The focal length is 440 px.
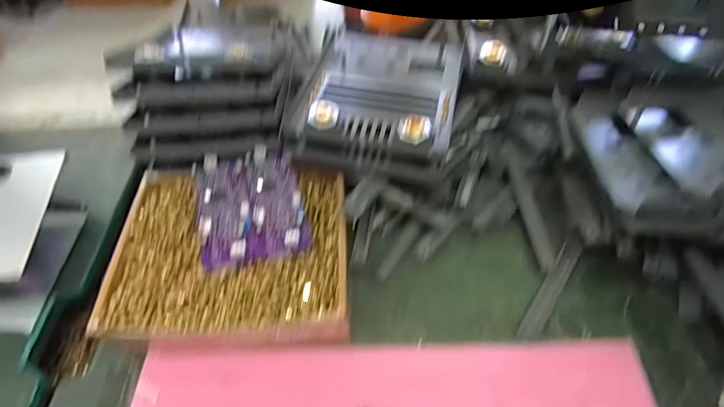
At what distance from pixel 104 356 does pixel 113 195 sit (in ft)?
0.645

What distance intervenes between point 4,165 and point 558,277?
1.907ft

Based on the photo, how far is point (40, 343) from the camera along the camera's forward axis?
42.5 centimetres

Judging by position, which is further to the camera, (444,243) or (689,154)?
(444,243)

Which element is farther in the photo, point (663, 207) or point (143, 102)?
point (143, 102)

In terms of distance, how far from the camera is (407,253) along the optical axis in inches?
17.36

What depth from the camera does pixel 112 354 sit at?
0.408 meters

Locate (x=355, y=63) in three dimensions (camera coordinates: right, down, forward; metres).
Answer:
(-0.008, -0.158, 0.498)

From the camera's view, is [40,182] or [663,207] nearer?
[663,207]

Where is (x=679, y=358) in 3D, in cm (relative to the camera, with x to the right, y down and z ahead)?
(26.7, 13.1, 37.2)

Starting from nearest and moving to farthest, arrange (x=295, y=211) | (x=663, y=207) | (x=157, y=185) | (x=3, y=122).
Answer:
(x=663, y=207)
(x=295, y=211)
(x=157, y=185)
(x=3, y=122)

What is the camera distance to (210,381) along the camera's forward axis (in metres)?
0.375

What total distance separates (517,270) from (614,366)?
0.109 m

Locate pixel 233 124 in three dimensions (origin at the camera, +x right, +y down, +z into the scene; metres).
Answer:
(-0.126, -0.077, 0.432)

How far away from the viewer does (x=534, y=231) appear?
438 mm

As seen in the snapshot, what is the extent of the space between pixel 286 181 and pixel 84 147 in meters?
0.346

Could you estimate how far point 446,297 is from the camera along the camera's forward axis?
16.43 inches

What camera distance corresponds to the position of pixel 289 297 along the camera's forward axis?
383mm

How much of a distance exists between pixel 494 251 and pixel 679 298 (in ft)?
0.533

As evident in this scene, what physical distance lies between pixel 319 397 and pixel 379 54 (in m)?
0.366

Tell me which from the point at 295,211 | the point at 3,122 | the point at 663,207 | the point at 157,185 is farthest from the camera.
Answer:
the point at 3,122

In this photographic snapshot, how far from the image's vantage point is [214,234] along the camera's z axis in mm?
397

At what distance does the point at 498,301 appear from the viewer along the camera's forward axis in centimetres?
41.1
